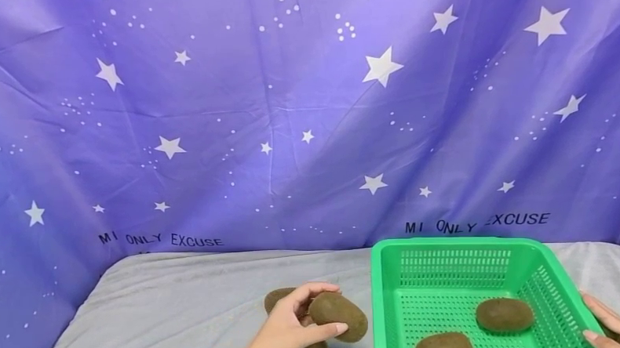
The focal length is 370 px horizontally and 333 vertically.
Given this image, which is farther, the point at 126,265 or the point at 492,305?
the point at 126,265

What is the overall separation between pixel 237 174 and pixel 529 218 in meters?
0.530

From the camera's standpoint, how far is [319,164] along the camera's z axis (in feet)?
1.839

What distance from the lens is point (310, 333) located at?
38.9 cm

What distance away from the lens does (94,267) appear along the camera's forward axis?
2.426 feet

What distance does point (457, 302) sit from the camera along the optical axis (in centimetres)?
56.9

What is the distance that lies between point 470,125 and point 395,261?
0.265m

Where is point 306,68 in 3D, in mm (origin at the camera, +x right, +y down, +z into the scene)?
(-5, -157, 522)

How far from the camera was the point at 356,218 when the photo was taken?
0.654 meters

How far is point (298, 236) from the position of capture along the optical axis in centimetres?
68.8

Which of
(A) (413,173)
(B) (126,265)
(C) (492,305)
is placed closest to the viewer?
(C) (492,305)

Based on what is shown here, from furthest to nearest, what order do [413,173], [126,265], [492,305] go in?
[126,265] → [413,173] → [492,305]

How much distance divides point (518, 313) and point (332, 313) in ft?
0.958

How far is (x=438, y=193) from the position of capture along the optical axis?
640 millimetres

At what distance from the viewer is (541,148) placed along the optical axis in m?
0.552

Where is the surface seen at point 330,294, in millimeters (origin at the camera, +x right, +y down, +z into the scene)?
(24, 162, 425)

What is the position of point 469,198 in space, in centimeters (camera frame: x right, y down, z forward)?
(27.2, 4.8, 61.7)

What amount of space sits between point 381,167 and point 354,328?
287 millimetres

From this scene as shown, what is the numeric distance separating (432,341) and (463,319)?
10.0cm

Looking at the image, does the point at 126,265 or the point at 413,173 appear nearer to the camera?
the point at 413,173

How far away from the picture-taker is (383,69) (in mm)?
475

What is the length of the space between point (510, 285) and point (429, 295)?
5.06 inches
